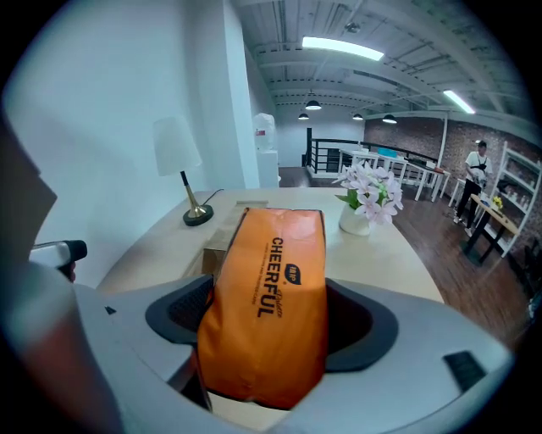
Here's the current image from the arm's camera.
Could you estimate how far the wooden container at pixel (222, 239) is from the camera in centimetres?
27.1 centimetres from the camera.
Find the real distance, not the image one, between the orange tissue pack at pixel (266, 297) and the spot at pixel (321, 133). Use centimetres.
Approximately 558.5 centimetres.
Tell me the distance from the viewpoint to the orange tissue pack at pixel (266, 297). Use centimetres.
Estimated at 7.7 centimetres.
